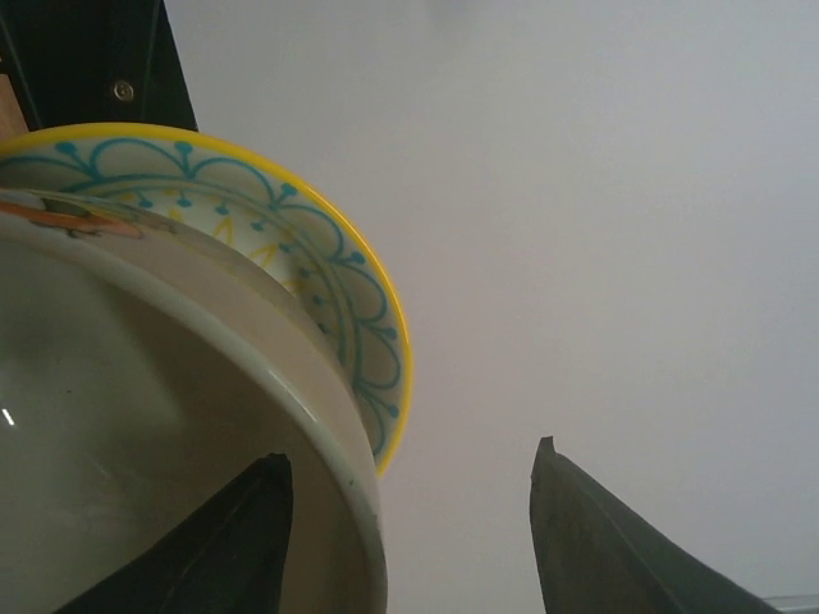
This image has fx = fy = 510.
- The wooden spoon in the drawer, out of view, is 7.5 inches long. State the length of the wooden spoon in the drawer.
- The wooden spoon in the drawer is 7.5 inches long.
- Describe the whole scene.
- A large pale bowl fills the left side of the view, with a yellow-rimmed dish patterned in blue behind it. A plain, pale surface takes up most of the right side, and a dark object with a screw is in the top left corner. Two dark gripper fingers reach in from the bottom edge.
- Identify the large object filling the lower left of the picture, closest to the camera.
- A pale bowl
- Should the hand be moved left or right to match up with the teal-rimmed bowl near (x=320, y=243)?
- left
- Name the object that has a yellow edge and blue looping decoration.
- A decorated dish
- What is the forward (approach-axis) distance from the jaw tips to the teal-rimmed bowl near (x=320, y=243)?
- 5.3cm
